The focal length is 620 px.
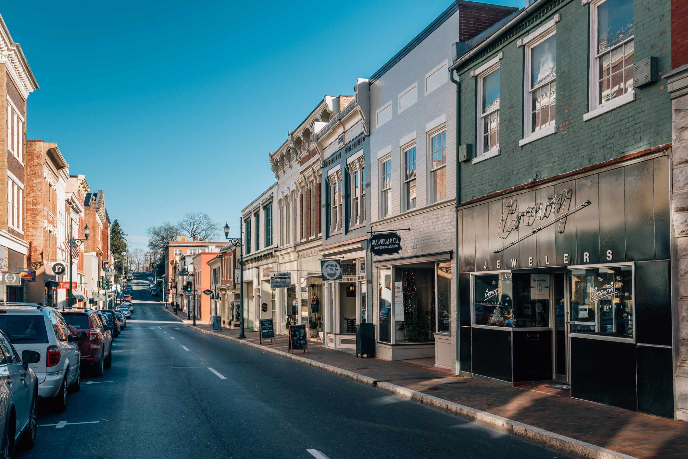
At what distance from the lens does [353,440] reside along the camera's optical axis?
797 cm

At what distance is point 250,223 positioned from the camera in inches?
1742

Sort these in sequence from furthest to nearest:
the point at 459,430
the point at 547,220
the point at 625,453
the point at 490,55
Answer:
the point at 490,55
the point at 547,220
the point at 459,430
the point at 625,453

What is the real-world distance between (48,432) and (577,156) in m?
9.47

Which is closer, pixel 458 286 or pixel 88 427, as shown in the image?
pixel 88 427

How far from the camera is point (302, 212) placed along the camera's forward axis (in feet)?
98.0

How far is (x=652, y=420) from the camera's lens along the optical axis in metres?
8.54

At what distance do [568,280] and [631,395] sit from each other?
2.84 m

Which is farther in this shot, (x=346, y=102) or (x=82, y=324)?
(x=346, y=102)

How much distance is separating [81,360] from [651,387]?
11883 millimetres

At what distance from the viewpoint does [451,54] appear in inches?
614

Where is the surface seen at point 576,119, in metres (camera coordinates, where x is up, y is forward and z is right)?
(1.95, 10.95, 4.14)

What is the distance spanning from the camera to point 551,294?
41.1 feet

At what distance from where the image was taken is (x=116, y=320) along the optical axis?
37344 millimetres

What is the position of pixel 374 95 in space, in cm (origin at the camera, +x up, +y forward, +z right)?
(453, 2080, 102)

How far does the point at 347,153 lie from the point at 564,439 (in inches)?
656

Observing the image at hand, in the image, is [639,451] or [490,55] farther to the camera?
[490,55]

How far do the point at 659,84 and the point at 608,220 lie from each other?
220 centimetres

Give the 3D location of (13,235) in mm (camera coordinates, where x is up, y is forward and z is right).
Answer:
(-276, 29125, -15620)

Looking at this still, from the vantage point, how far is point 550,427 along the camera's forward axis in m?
8.27

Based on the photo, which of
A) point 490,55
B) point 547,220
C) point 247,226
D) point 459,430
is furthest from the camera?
point 247,226

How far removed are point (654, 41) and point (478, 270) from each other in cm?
621

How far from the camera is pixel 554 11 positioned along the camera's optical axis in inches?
462
